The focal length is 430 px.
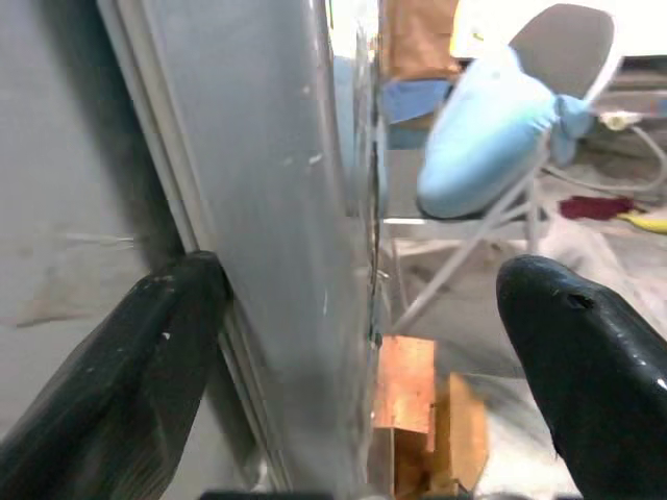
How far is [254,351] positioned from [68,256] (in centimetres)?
4.6

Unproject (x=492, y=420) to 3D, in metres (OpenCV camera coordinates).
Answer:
(0.335, 0.372, 0.904)

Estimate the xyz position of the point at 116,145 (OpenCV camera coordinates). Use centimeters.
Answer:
(-4.4, -2.0, 8.4)

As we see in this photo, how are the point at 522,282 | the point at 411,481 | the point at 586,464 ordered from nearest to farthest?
the point at 586,464 < the point at 522,282 < the point at 411,481

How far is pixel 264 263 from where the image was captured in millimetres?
91

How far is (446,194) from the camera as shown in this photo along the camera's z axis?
2.513 feet

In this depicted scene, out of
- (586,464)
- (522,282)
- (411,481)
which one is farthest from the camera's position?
(411,481)

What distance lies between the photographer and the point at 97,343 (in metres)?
0.064

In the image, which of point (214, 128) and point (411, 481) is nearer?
point (214, 128)

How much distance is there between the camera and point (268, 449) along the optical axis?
140 millimetres

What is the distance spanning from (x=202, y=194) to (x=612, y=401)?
7.9 cm

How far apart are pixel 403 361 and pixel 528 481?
0.332 metres

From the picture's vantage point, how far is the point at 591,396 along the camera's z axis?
68mm

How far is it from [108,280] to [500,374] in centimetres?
103.8

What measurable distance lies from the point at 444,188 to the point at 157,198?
72.5cm

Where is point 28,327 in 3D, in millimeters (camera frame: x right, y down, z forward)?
(-60, 16, 82)

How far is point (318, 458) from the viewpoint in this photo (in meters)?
0.140

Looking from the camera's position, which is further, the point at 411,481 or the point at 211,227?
the point at 411,481

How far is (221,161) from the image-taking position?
0.263ft

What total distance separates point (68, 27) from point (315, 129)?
0.151ft

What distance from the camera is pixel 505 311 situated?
10.1cm

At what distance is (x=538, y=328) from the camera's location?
0.278ft
